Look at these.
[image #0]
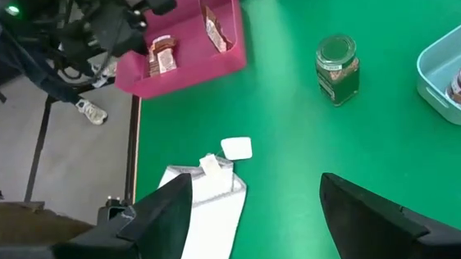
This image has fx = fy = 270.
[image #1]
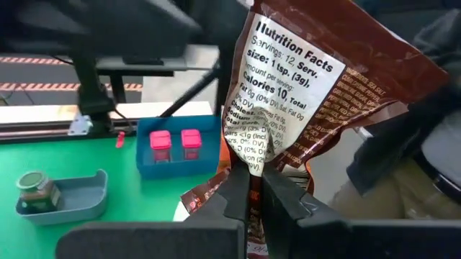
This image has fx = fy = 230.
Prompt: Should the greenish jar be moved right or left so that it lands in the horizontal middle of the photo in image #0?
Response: left

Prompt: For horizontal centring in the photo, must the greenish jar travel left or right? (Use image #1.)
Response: right

